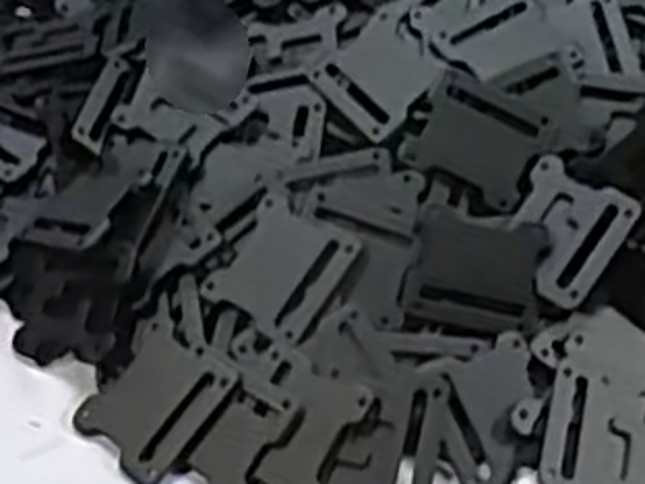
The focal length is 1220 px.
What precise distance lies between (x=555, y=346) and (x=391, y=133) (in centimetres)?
10.5

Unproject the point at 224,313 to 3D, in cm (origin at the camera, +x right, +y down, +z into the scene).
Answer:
(-3.6, 2.6, 45.4)

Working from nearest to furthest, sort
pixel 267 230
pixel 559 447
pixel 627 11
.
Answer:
pixel 559 447, pixel 267 230, pixel 627 11

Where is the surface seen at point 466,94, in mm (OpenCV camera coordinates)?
(56, -58, 477)

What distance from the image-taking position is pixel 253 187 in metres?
0.47

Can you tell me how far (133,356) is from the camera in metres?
0.45

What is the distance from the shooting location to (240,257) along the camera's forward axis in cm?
46.1

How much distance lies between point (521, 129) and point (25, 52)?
23.1 cm

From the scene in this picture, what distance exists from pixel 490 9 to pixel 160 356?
0.20 metres

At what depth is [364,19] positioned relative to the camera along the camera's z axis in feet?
1.69

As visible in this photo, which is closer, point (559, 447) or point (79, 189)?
point (559, 447)

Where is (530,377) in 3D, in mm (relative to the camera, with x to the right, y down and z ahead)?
(74, 48, 438)

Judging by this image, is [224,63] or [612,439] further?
[224,63]

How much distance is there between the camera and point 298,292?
1.477ft

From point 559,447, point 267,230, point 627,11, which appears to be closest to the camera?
point 559,447

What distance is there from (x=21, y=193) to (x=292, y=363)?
0.15 metres

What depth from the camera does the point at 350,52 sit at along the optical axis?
0.51 metres

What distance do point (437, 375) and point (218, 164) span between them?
0.407 ft

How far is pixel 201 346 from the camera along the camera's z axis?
44.5 centimetres

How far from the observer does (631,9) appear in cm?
51.2

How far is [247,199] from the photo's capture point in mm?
473

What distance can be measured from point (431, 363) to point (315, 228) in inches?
2.67

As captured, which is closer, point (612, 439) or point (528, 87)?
point (612, 439)
